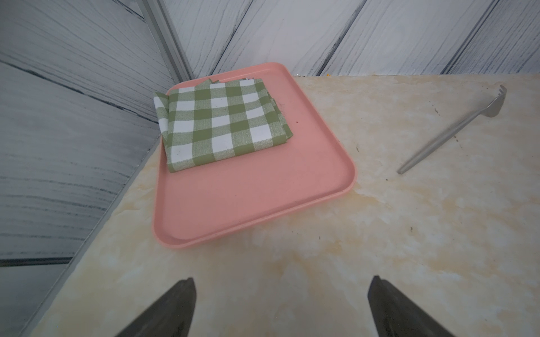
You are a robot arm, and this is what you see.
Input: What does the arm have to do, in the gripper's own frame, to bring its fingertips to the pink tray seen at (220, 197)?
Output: 5.9 cm to the left, 2.5 cm down, 11.2 cm forward
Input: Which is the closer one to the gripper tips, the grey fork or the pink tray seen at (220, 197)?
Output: pink tray
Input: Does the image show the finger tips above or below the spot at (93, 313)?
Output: above
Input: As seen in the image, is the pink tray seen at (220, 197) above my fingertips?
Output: yes
